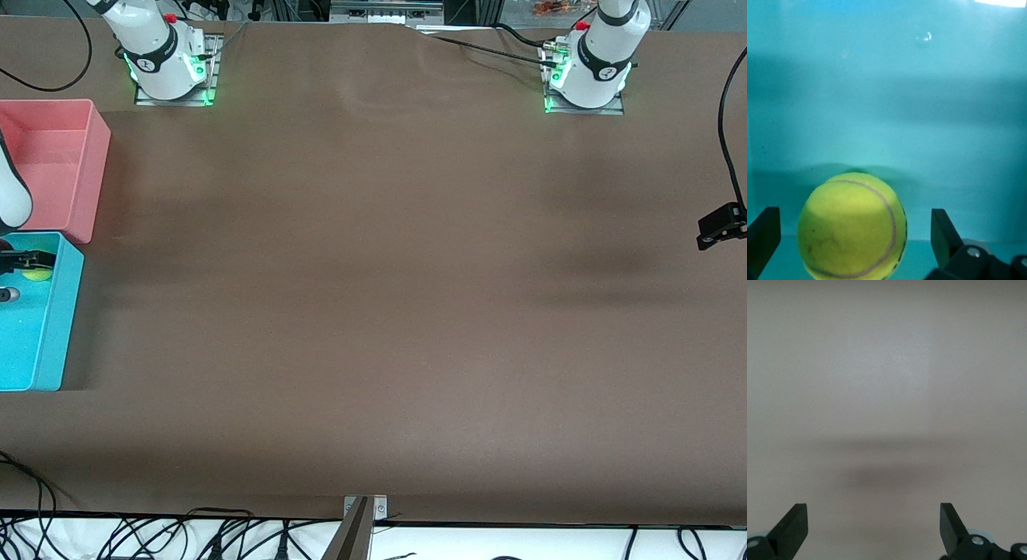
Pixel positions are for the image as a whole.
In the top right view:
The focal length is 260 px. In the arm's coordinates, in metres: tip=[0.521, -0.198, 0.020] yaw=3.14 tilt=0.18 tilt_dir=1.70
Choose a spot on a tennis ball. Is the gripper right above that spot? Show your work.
Tennis ball: pixel (853, 225)
Where the gripper would land: (857, 215)
Gap right in the picture ≈ -0.002 m
Gap up in the picture ≈ 0.011 m (measured in the arm's xy plane; from this camera angle, the point appears below the landing spot)
Picture right, in the arm's axes = (cos(yaw), sin(yaw)) = (cos(3.14), sin(3.14)) = (-1.000, 0.002)
Picture up, in the arm's axes = (-sin(yaw), cos(yaw)) = (-0.002, -1.000)
Move = gap right × picture right + gap up × picture up = -0.002 × (-1.000, 0.002) + 0.011 × (-0.002, -1.000) = (0.002, -0.011) m
New position = tip + move = (0.521, -0.198) + (0.002, -0.011) = (0.523, -0.209) m
Distance to move = √(0.002² + (-0.011)²) = 0.011 m
Lined up (within 0.02 m)? 0.011 < 0.02, so yes
